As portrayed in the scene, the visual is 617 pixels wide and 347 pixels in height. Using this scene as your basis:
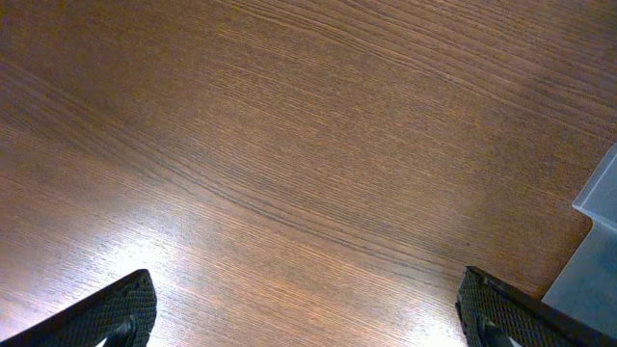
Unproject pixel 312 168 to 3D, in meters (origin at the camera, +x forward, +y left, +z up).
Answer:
(0.278, -0.002, 0.005)

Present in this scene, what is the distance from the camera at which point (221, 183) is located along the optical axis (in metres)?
0.29

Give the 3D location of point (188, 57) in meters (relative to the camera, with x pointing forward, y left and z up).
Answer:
(0.273, 0.107, 0.103)

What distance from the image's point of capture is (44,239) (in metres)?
0.33

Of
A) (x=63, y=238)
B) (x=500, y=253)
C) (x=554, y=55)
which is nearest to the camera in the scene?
(x=554, y=55)

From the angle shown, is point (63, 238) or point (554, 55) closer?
point (554, 55)

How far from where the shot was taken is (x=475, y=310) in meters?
0.09

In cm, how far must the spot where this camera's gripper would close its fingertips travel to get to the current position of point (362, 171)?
18.7

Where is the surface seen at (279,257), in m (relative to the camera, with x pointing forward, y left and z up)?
(0.298, 0.029, -0.079)

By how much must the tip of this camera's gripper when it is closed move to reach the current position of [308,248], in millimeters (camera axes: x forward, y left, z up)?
(197, 1, -35)

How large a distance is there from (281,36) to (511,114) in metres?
0.20

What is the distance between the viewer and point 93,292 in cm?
33.4

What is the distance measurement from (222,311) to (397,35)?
30.6 centimetres

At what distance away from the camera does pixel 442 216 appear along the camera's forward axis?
0.27 m

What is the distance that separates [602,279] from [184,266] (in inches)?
14.82

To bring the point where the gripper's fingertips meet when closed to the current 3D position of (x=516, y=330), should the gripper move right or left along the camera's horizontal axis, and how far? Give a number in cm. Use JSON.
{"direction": "right", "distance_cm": 4.8}

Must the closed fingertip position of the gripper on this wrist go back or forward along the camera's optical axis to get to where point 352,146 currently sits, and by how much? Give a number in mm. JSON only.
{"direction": "forward", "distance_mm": 174}

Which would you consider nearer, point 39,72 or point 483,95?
point 483,95

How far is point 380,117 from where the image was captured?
0.860ft

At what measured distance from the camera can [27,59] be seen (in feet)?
0.96

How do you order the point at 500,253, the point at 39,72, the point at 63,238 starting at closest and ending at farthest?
the point at 500,253
the point at 39,72
the point at 63,238

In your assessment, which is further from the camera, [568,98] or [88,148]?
[88,148]

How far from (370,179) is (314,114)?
7.4 cm

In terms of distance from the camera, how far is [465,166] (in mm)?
261

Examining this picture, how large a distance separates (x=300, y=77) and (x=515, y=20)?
0.561 feet

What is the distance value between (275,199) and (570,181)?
0.25 meters

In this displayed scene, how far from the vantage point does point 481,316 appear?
0.08 metres
